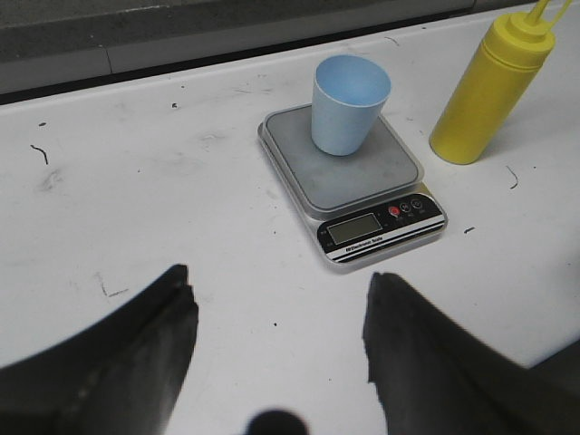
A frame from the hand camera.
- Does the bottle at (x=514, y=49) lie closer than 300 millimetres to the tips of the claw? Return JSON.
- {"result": false}
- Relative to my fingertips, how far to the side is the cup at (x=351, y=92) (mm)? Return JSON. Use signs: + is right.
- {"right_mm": 68}
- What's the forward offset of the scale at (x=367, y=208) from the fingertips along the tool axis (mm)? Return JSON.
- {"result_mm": 330}
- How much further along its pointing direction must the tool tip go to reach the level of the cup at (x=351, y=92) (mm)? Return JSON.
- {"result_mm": 371}
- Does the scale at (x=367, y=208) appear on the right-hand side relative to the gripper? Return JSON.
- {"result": true}
